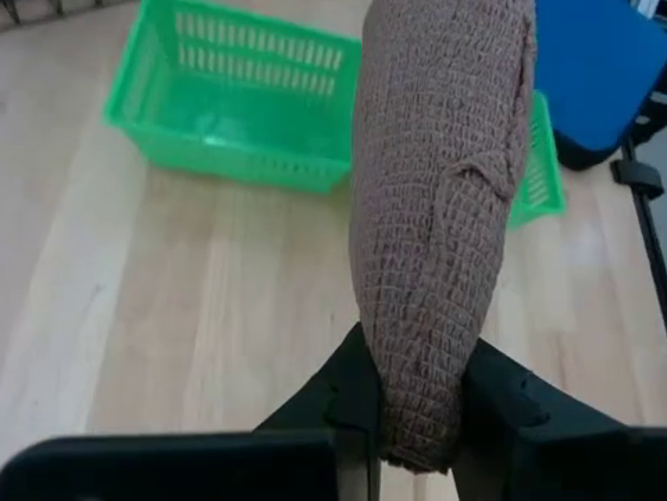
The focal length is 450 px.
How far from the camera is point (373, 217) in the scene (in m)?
0.09

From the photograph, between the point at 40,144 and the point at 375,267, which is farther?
the point at 40,144

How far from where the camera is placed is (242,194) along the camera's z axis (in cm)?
32.7

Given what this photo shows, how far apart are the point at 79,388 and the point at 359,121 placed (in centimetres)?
24.0

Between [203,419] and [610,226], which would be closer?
[203,419]

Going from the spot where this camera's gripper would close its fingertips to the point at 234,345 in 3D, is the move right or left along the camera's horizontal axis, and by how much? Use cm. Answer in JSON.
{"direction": "left", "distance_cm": 7.9}

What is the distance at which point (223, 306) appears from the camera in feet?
0.96

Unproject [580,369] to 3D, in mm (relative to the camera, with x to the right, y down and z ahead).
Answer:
(190, 91, 331)

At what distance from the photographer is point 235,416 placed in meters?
0.27

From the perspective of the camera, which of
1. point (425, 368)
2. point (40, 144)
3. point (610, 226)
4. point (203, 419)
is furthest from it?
point (610, 226)

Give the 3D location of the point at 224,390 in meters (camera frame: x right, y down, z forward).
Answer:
(-0.065, 0.084, 0.275)

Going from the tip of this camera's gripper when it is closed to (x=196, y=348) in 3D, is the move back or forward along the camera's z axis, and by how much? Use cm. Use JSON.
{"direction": "forward", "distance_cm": 17.2}

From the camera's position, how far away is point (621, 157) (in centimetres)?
43.5

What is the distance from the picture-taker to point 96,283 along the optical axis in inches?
11.14

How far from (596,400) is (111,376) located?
13.09 inches

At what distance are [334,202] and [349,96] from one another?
0.09 meters

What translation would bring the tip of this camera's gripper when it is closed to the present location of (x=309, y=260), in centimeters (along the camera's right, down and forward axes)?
(-3.4, -1.3, 21.0)

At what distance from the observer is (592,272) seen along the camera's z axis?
1.212 ft

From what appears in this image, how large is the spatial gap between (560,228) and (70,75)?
1.328 feet

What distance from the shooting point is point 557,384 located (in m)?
0.32

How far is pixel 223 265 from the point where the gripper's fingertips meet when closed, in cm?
21.6

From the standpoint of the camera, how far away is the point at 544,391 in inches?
2.58

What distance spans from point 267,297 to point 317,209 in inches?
3.02

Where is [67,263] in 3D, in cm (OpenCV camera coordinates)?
(-16.1, 0.8, 28.4)

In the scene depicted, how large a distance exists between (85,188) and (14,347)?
0.10m

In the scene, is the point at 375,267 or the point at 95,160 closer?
the point at 375,267

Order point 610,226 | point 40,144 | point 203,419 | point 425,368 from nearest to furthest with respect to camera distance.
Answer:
point 425,368 → point 203,419 → point 40,144 → point 610,226
